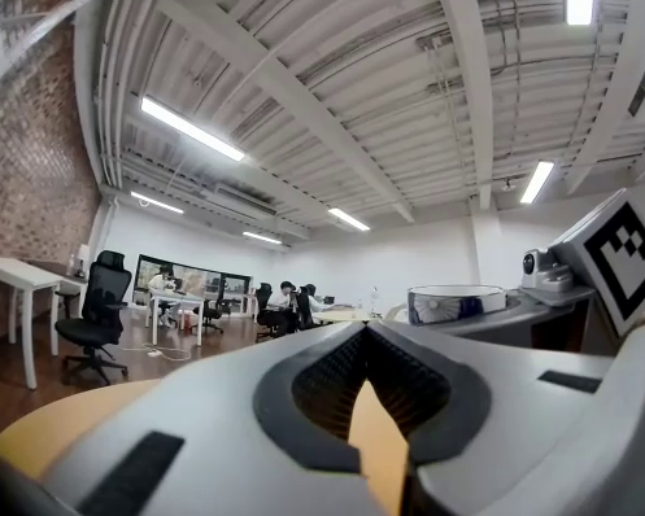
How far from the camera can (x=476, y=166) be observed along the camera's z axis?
187.3 cm

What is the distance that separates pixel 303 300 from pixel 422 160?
292.5cm

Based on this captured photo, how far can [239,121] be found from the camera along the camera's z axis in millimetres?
1960

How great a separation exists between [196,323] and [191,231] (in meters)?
2.020

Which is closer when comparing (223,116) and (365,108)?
(365,108)

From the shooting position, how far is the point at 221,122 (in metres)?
1.977

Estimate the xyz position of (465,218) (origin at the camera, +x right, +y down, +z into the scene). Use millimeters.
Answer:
(2811, -719, 3172)

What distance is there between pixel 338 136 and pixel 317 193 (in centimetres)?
180.8

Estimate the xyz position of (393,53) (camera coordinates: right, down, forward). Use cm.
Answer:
(51.4, -164.7, 98.7)

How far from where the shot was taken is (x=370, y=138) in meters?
2.044

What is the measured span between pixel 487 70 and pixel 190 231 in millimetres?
5548

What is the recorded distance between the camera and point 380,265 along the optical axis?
412.5 cm

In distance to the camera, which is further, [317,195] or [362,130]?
[317,195]

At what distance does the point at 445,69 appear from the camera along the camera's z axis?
979 mm

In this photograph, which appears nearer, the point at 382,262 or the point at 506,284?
the point at 506,284

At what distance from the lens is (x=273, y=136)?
2192 millimetres

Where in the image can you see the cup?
(458, 304)

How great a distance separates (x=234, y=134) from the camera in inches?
85.98
